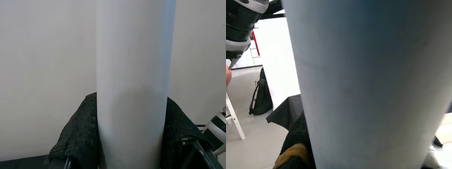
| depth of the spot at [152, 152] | 6.3 centimetres |
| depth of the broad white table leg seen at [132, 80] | 5.6 centimetres |
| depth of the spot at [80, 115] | 6.7 centimetres |
